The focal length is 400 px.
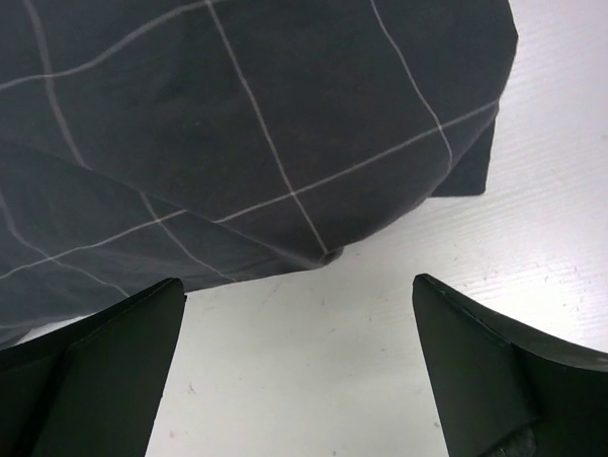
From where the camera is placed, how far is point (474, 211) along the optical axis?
0.27m

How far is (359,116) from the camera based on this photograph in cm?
21.6

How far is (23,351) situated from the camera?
83 millimetres

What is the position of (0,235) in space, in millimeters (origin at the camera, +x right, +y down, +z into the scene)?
(-175, 4, 232)

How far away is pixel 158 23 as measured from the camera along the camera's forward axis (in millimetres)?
186

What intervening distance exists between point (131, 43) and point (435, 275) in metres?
0.23

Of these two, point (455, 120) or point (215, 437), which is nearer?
point (455, 120)

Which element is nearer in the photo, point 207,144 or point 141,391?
point 141,391

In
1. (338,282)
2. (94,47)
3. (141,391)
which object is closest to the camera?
(141,391)

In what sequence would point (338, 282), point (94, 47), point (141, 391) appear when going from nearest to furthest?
point (141, 391) → point (94, 47) → point (338, 282)

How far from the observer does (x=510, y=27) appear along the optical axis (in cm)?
23.9

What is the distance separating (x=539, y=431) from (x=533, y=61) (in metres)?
0.26

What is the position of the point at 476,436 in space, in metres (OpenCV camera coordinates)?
(0.041, 0.049, 0.092)

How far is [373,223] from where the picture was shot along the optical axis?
230mm

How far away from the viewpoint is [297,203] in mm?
213

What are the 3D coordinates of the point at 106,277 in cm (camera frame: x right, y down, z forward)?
(-12.6, 3.1, 25.7)

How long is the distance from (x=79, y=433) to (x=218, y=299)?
24.3cm

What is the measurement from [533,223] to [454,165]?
0.07 metres

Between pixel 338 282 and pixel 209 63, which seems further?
pixel 338 282

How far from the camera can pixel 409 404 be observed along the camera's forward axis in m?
0.30

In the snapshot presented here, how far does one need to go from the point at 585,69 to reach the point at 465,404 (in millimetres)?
249

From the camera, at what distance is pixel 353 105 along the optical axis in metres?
0.21

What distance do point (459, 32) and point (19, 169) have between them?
258mm
